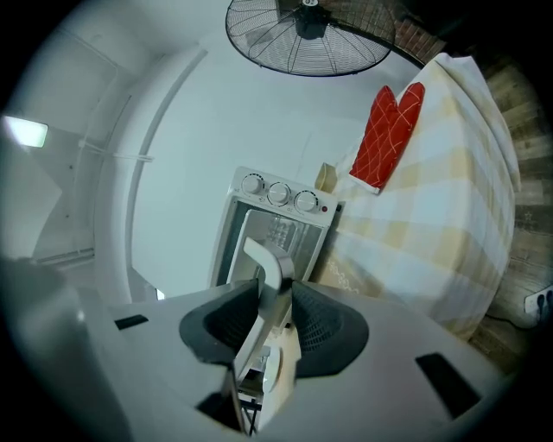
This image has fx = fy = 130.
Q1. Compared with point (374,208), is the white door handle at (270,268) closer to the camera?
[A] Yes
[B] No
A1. [A]

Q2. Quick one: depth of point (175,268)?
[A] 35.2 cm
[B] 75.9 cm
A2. [B]

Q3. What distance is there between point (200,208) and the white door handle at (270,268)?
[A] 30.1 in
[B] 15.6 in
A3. [A]

